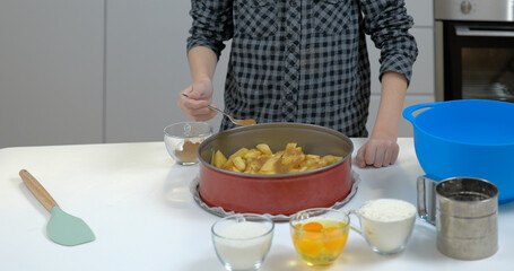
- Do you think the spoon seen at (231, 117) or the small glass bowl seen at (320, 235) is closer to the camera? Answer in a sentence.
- Weighing the spoon seen at (231, 117) against the small glass bowl seen at (320, 235) for camera distance, the nearer is the small glass bowl.
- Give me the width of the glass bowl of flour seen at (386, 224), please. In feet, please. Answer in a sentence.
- The width across the glass bowl of flour seen at (386, 224) works out to 0.3 ft.
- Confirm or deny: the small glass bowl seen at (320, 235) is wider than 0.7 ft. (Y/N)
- N
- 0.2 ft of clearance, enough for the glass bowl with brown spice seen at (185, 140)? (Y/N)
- N
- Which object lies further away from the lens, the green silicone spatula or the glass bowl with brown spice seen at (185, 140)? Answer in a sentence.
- Comparing the green silicone spatula with the glass bowl with brown spice seen at (185, 140), the object at greater depth is the glass bowl with brown spice.
